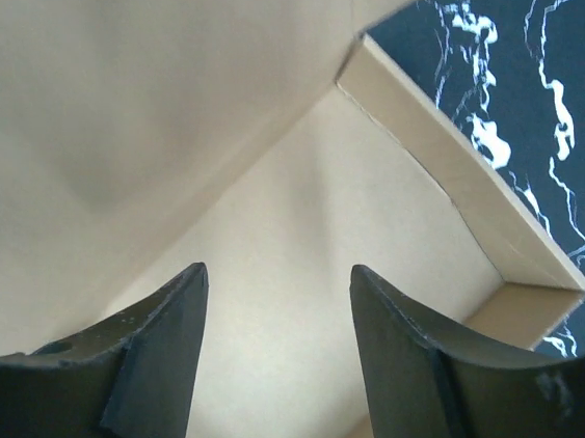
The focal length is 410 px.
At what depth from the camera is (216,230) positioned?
0.867 feet

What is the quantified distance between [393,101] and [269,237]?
0.368ft

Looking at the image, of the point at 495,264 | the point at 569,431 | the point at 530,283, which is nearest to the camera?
the point at 569,431

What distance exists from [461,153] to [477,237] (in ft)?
0.271

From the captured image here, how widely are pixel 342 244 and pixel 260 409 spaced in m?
0.124

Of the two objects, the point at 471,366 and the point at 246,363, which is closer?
the point at 471,366

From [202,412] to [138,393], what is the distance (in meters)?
0.217

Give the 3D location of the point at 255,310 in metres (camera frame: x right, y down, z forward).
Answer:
(-0.025, 0.061, 0.268)

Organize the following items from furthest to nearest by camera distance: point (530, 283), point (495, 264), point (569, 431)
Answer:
point (495, 264) → point (530, 283) → point (569, 431)

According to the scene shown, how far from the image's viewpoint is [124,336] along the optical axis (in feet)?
0.267

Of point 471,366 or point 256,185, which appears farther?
point 256,185

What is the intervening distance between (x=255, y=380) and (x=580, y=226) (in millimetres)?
246

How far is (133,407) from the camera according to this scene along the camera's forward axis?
75mm

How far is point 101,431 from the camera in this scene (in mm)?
63

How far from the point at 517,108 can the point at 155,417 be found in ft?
0.940

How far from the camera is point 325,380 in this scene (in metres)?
0.274

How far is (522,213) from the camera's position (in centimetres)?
21.4

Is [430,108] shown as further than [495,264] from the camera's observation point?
No

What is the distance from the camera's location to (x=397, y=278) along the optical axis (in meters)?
0.274

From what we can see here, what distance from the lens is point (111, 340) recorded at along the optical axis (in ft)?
0.258

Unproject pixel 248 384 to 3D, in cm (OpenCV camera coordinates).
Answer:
(-2.9, 11.1, 27.1)

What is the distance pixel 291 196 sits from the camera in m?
0.266

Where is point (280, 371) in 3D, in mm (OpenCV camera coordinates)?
(-8, 102, 271)
